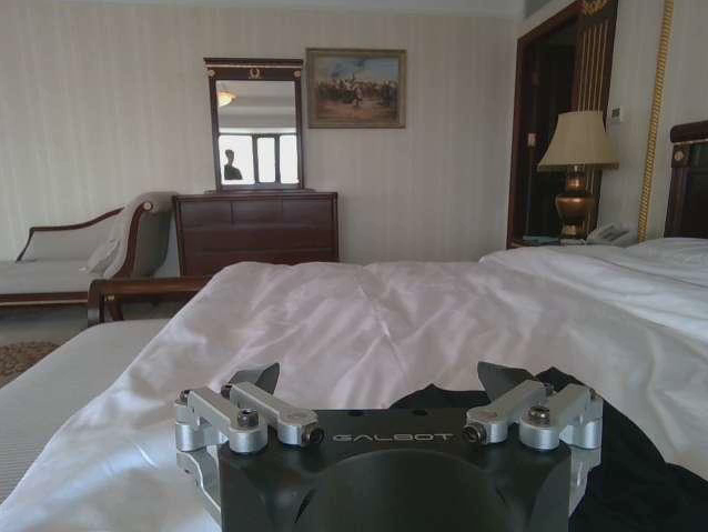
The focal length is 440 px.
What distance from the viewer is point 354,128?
3.573 metres

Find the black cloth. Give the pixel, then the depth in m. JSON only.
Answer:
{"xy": [654, 467], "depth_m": 0.403}

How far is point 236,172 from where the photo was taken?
347.6cm

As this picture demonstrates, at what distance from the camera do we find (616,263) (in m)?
1.323

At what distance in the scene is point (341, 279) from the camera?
139.5cm

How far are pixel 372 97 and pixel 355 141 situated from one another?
0.374 meters

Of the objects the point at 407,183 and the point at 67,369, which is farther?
the point at 407,183

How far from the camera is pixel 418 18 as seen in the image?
349.8 centimetres

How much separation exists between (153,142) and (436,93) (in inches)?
90.29

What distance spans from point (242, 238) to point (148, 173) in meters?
1.004

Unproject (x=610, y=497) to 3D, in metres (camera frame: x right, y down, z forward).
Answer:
(0.235, 0.211, 0.393)

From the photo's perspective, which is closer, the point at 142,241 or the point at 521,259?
the point at 521,259

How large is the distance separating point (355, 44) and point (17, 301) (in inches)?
118.00

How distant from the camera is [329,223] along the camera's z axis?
321.2 centimetres

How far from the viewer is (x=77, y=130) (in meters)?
3.290

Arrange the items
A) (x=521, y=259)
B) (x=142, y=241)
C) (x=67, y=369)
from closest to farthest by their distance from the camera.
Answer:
1. (x=67, y=369)
2. (x=521, y=259)
3. (x=142, y=241)

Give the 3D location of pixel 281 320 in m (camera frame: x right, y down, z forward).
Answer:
(-0.172, 0.129, 1.035)

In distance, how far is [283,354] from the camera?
803mm
